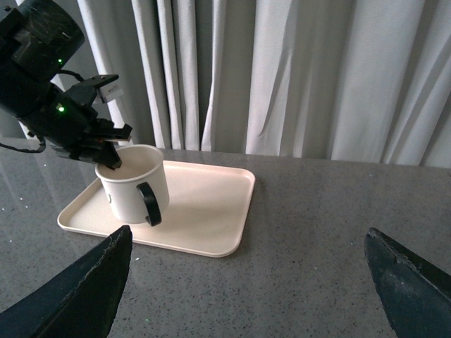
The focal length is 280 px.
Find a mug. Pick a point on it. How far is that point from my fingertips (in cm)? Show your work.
Where the fingertips would meet: at (247, 235), depth ~ 10.0 cm
Mug: at (135, 186), depth ~ 36.9 cm
Ahead = object depth - fingertip depth = 36.9 - 10.0 = 26.9 cm
Right of the fingertips ~ -12.6 cm
Down from the fingertips ~ -0.3 cm
Distance = sqrt(ahead**2 + right**2 + down**2) = sqrt(26.9**2 + (-12.6)**2 + (-0.3)**2) = 29.7 cm
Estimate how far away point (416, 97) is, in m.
0.489
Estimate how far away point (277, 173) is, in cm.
57.7
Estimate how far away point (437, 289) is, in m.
0.069
